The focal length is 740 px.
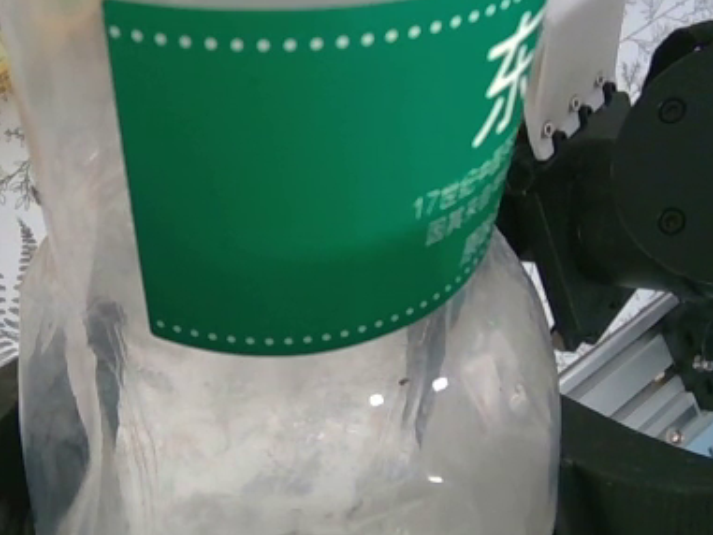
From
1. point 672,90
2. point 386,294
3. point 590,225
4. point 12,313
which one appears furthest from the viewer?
point 12,313

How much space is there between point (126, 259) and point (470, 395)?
44 mm

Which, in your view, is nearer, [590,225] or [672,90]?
[672,90]

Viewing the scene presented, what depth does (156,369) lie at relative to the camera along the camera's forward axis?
84mm

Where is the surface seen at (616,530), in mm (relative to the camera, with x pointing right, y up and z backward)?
(24, -25, -74)

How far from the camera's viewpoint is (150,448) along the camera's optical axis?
8.6 cm

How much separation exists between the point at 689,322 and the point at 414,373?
46.5cm

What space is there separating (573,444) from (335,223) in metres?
0.04

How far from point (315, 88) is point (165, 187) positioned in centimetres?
1.8

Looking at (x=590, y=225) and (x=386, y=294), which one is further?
(x=590, y=225)

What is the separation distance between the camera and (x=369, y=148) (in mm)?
70

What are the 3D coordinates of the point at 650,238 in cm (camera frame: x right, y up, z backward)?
(7.0, 0.7, -18.8)

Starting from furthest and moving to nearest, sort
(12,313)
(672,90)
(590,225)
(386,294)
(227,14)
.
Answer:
1. (12,313)
2. (590,225)
3. (672,90)
4. (386,294)
5. (227,14)

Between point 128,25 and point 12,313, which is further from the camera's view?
point 12,313

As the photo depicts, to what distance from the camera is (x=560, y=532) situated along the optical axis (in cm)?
8.5

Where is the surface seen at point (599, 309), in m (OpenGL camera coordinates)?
(0.095, -0.016, -0.304)

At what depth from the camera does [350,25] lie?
63 mm

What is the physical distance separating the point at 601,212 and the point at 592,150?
0.086 feet

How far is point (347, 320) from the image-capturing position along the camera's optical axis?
3.20 inches

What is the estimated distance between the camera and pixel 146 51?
63 mm

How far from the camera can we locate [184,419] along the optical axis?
3.36 inches

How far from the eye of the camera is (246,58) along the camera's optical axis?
0.06m

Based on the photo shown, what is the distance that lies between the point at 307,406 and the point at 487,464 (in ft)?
0.07
